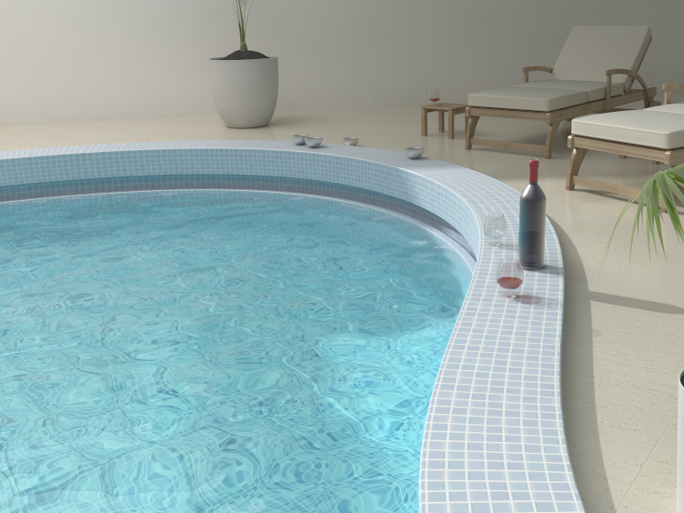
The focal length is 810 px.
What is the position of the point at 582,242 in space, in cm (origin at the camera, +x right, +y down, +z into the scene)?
(114, -7, 378)

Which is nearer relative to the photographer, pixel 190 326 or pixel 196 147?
pixel 190 326

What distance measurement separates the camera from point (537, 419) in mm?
2071

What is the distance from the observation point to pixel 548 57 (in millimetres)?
9044

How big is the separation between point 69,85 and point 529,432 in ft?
24.4

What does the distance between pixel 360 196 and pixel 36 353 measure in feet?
9.39

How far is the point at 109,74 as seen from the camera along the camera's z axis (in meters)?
8.36

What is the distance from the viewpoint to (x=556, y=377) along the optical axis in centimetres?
229

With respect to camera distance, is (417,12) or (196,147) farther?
(417,12)

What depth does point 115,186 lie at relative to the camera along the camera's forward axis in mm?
6437

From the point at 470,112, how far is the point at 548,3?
11.6 feet

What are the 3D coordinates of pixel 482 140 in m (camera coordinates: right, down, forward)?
(1.07, -0.88, 6.09)

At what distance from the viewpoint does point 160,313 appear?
12.6 ft

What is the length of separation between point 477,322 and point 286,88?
6.40 meters

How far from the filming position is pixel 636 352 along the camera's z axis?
8.56 feet

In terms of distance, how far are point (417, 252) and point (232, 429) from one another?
207 cm

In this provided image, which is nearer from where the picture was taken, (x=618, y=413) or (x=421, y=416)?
(x=618, y=413)

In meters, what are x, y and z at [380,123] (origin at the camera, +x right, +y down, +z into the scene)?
(0.37, -1.28, 7.68)

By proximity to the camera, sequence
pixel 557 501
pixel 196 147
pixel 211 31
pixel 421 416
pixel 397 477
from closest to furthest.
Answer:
pixel 557 501 < pixel 397 477 < pixel 421 416 < pixel 196 147 < pixel 211 31

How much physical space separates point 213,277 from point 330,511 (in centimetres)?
219

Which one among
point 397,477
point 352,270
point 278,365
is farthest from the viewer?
point 352,270

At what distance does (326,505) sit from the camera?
2.34m

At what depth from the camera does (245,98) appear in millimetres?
7455
